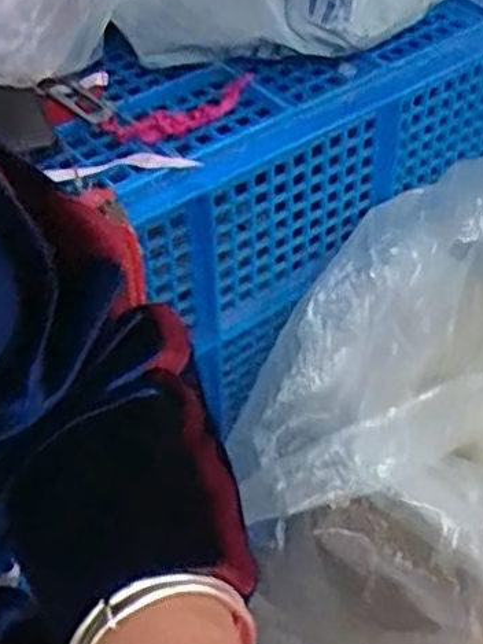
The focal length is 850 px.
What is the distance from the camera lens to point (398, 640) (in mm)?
608

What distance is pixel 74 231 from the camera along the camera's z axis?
1.193 ft

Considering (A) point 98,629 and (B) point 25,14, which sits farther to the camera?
(B) point 25,14

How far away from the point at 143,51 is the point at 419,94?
20.3 cm

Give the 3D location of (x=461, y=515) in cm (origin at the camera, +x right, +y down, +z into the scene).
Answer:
(15.3, 13.3, 60.2)

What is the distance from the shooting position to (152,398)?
0.37m

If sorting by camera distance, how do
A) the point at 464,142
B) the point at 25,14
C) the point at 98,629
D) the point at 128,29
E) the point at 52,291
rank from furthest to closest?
the point at 464,142 > the point at 128,29 > the point at 25,14 > the point at 52,291 > the point at 98,629

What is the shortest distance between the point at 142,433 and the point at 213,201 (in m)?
0.21

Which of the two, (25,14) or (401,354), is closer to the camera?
(25,14)

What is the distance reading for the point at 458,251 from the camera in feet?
2.07

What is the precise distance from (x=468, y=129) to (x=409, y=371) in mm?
218

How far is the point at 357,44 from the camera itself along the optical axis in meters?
0.55

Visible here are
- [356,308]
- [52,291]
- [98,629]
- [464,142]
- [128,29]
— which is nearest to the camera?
[98,629]

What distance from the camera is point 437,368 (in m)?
0.63

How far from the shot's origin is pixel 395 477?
2.011 feet

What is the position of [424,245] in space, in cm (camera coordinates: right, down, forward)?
(13.4, -5.6, 61.9)

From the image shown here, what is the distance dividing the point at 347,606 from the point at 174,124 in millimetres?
354

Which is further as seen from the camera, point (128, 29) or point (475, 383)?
point (475, 383)

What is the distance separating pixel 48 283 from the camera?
341mm

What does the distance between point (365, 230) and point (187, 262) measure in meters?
0.14

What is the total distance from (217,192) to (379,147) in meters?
0.15

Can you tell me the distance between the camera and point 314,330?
23.98 inches

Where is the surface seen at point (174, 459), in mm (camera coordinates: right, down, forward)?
(-28, 57, 365)
